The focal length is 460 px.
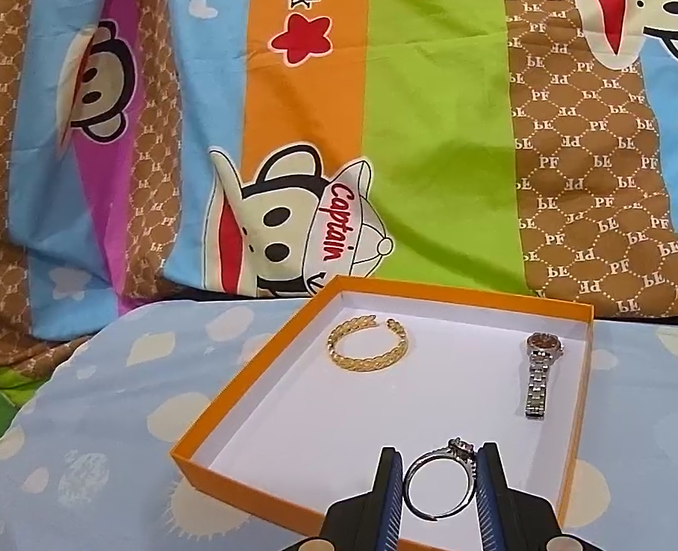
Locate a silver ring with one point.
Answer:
(442, 482)

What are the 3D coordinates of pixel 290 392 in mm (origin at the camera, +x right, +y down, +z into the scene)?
(-35, 79, 313)

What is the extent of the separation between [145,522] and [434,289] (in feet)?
0.860

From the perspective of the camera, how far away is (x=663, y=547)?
146 mm

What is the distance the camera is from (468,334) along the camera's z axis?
1.076 ft

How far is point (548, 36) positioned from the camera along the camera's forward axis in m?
0.388

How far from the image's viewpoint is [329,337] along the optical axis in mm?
350

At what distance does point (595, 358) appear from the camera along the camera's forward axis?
27.6 cm

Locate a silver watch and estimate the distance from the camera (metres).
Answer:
[540,374], 0.270 metres

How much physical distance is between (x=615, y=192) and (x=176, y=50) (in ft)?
1.699

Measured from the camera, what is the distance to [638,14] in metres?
0.364

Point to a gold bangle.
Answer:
(369, 344)

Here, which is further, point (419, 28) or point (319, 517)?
point (419, 28)

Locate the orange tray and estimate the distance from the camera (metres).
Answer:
(259, 475), 0.252 metres

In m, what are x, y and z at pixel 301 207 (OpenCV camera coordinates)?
(-0.040, -0.070, 0.468)

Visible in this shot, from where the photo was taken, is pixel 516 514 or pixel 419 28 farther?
pixel 419 28

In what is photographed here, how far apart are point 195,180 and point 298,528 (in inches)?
16.92

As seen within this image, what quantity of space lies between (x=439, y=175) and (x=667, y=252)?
0.216 metres

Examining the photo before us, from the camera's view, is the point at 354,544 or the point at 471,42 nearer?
the point at 354,544

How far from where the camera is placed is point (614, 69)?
380 millimetres

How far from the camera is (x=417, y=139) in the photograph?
0.427 meters
